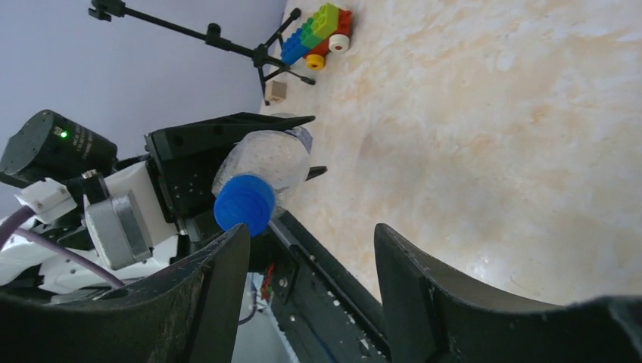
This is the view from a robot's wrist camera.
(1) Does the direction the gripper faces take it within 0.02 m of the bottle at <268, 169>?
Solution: No.
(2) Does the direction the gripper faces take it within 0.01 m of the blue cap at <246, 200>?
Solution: No.
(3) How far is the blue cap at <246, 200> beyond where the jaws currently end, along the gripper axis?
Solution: 2 cm.
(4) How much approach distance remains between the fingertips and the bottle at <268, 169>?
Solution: 7 cm.
